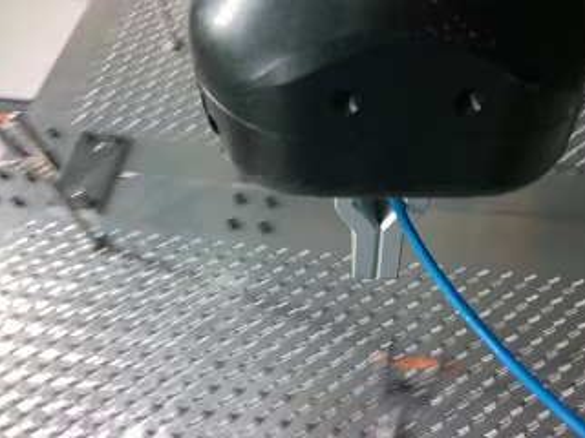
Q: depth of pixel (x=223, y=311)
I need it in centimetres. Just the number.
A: 47.8
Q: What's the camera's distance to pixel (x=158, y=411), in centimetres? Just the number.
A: 43.5
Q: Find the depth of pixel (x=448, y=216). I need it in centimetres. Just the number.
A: 51.3
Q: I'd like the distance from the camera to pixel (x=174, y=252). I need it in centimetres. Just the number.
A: 51.5
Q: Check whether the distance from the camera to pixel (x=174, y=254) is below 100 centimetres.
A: yes
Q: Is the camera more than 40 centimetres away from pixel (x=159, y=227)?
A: yes
